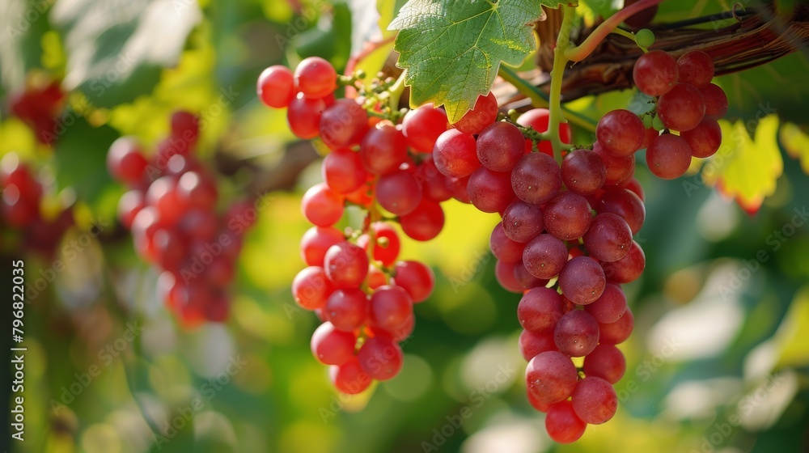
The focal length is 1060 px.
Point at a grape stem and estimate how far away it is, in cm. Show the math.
Pixel: (557, 81)
Endpoints: (556, 160), (565, 6)
Apparent size = √((565 - 556)² + (160 - 6)²) = 154 px
Actual size ≈ 5.4 cm
Distance from the camera = focal length × actual size / apparent size = 1060 × 5.4 / 154 = 37.2 cm
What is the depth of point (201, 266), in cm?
68.9
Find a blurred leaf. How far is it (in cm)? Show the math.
Pixel: (747, 162)
Endpoints: (737, 201), (764, 116)
Apparent size = √((764 - 737)² + (201 - 116)²) = 89 px
Actual size ≈ 4.5 cm
Distance from the camera = focal length × actual size / apparent size = 1060 × 4.5 / 89 = 53.6 cm
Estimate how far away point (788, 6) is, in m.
0.36
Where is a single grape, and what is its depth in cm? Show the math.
Pixel: (550, 377)
Endpoints: (547, 351), (553, 402)
Apparent size = √((553 - 547)² + (402 - 351)²) = 51 px
Actual size ≈ 1.7 cm
Distance from the camera = focal length × actual size / apparent size = 1060 × 1.7 / 51 = 35.3 cm
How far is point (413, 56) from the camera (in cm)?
35.9
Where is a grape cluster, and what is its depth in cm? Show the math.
Pixel: (557, 254)
Endpoints: (489, 94), (601, 421)
Apparent size = √((601 - 489)² + (421 - 94)²) = 346 px
Actual size ≈ 11.6 cm
Distance from the camera = focal length × actual size / apparent size = 1060 × 11.6 / 346 = 35.5 cm
